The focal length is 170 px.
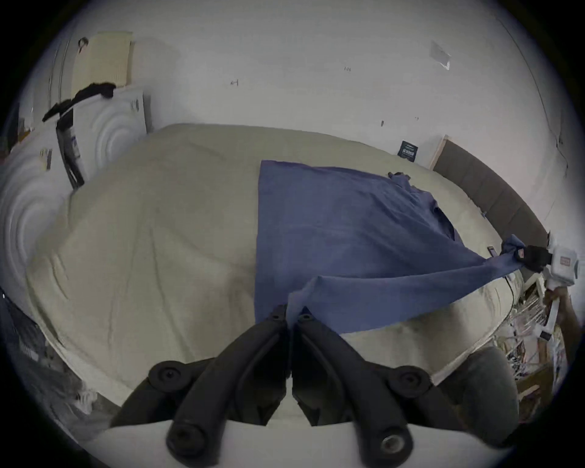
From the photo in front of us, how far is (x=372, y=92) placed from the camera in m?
0.772

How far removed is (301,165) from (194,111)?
939 mm

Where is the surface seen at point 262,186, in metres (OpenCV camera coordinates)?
(-0.067, -0.107, 0.364)

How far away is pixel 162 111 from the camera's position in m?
0.744

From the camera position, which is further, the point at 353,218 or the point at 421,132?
the point at 421,132

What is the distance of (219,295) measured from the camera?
191 mm

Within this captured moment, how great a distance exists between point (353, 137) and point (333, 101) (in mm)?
282

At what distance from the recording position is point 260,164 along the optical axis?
0.439m

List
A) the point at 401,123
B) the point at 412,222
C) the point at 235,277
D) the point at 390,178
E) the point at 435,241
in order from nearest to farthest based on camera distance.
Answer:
the point at 235,277 < the point at 435,241 < the point at 412,222 < the point at 390,178 < the point at 401,123

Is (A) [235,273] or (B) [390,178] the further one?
(B) [390,178]

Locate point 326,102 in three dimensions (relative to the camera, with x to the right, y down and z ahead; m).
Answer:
(0.205, -0.803, 0.834)

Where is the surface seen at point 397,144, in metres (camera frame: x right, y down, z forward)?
(0.780, -0.672, 1.020)

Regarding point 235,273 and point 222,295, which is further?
point 235,273

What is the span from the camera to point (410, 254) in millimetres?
281

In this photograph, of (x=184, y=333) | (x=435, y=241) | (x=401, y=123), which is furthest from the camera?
(x=401, y=123)

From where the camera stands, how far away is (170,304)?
167mm

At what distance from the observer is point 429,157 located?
3.466 ft

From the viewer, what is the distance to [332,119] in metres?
0.913

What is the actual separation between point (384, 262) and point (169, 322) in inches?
12.65

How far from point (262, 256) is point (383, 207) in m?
0.305

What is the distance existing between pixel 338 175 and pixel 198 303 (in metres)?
0.441

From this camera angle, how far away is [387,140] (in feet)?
3.301

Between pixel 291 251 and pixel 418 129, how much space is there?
4.645 feet
